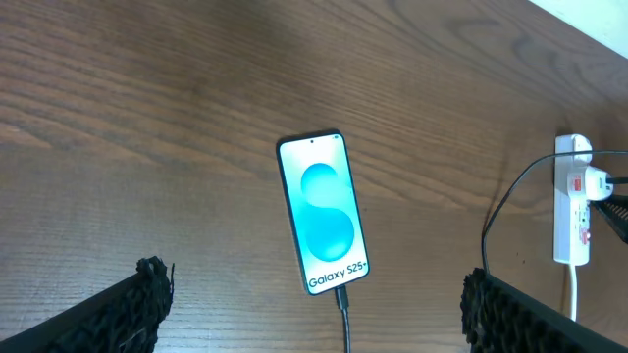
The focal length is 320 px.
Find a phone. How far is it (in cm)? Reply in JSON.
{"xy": [312, 157], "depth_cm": 32.2}
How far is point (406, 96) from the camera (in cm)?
39.2
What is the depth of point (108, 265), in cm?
25.2
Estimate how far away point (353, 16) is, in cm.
36.4
